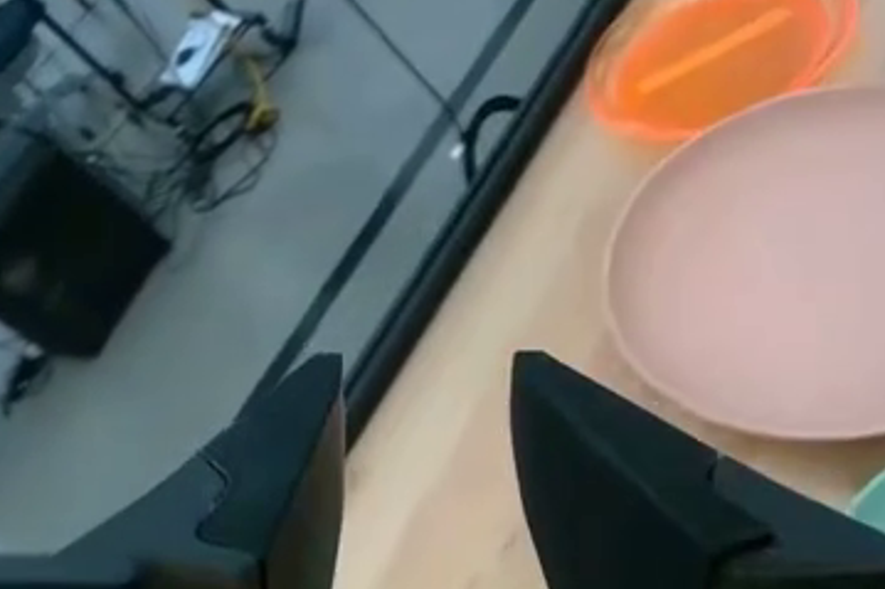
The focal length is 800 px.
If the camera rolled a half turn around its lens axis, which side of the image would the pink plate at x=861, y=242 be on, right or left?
left
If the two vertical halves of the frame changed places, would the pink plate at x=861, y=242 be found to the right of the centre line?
no
